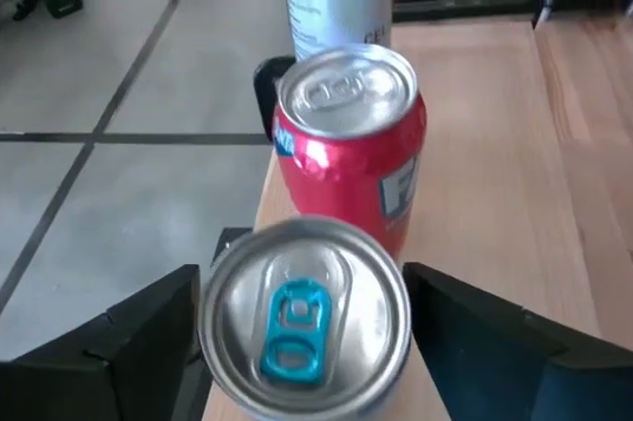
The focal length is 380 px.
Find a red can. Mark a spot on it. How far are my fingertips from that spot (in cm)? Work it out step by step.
Where the fingertips would meet: pixel (305, 282), depth ≈ 11.0 cm
Red can: pixel (353, 140), depth ≈ 14.2 cm
Ahead = object depth − fingertip depth = 14.2 − 11.0 = 3.2 cm
Right of the fingertips ≈ 2.1 cm
Down from the fingertips ≈ -4.7 cm
Distance = √(ahead² + right² + down²) = √(3.2² + 2.1² + (-4.7)²) = 6.1 cm
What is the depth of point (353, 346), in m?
0.082
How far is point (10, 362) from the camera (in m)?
0.039
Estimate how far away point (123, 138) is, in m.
1.949
